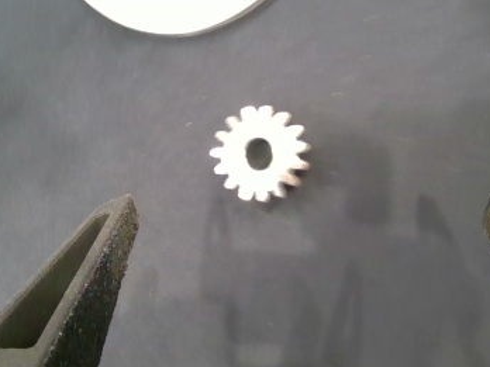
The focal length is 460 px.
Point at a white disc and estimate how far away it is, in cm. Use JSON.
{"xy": [159, 4], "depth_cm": 21.6}
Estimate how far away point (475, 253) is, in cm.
21.7
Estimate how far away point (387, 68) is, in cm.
21.2
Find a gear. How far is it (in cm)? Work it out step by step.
Pixel: (259, 130)
Edge pixels: (247, 108), (271, 193)
Size in the image = sqrt((271 - 247)**2 + (193 - 108)**2) = 88 px
True size ~ 3.9 cm
Distance = focal length * true size / size in the image = 460 * 3.9 / 88 = 20.4 cm
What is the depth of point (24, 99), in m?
0.245
